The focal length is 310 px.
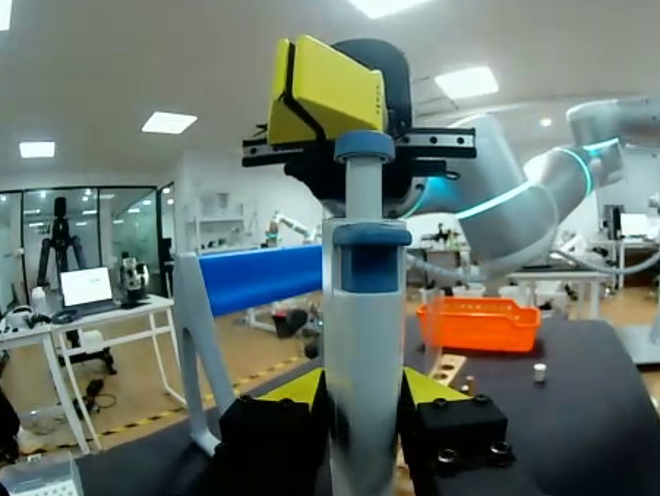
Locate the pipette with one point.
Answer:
[363, 329]

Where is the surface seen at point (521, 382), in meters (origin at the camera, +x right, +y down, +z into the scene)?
(0.332, 0.239, 0.434)

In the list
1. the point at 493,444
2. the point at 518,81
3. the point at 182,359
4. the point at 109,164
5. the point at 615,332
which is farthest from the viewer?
the point at 109,164

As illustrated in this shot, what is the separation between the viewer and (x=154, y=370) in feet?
7.644

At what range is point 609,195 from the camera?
11.684 ft

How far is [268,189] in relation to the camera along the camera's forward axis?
5.678 meters

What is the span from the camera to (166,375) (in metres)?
2.222

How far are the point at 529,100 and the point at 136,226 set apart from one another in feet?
21.800

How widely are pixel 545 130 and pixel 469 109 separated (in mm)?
1563

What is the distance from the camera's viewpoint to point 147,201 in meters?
5.287

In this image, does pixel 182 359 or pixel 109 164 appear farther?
pixel 109 164

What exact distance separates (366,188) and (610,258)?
16.889 ft

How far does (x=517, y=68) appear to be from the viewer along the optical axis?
2.320 m

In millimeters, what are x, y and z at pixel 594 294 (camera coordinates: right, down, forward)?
(1607, 282, 1376)

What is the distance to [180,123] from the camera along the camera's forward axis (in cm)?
337.0

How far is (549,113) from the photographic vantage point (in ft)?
10.216

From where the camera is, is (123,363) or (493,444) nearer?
(493,444)

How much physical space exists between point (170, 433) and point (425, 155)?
505 mm
